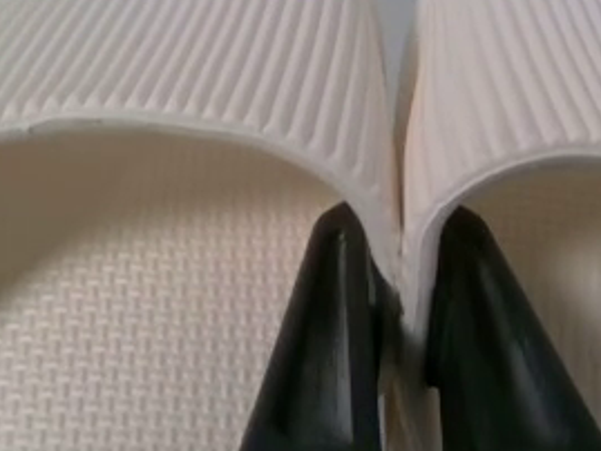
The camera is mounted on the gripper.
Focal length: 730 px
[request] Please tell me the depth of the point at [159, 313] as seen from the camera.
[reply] 14.3 cm.
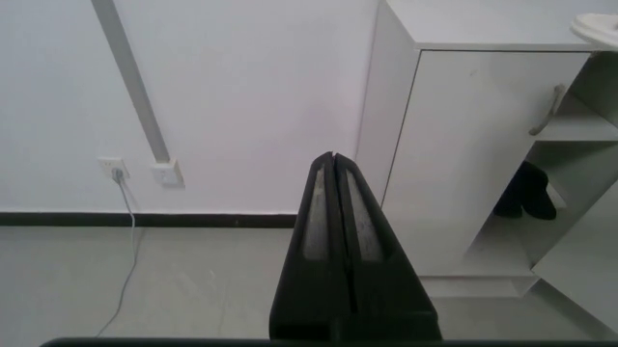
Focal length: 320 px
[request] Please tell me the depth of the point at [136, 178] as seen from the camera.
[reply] 109.2 cm.
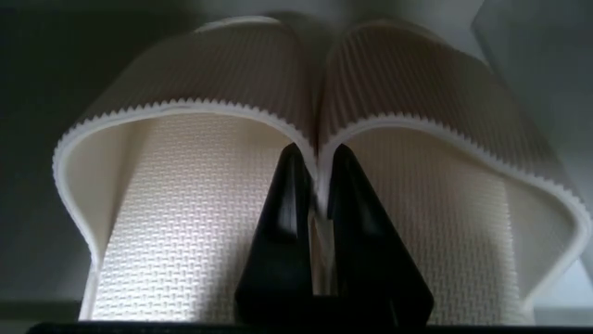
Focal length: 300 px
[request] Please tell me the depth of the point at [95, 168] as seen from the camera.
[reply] 13.2 cm.
